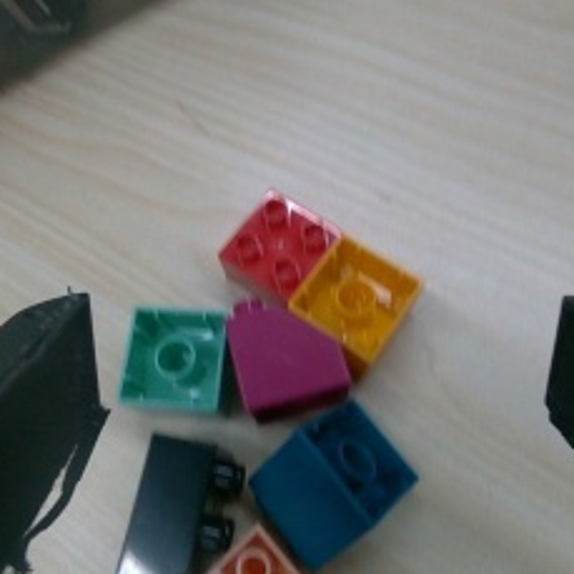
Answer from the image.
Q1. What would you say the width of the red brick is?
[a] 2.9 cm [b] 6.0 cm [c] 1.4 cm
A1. [a] 2.9 cm

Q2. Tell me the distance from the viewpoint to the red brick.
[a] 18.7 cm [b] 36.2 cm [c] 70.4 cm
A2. [a] 18.7 cm

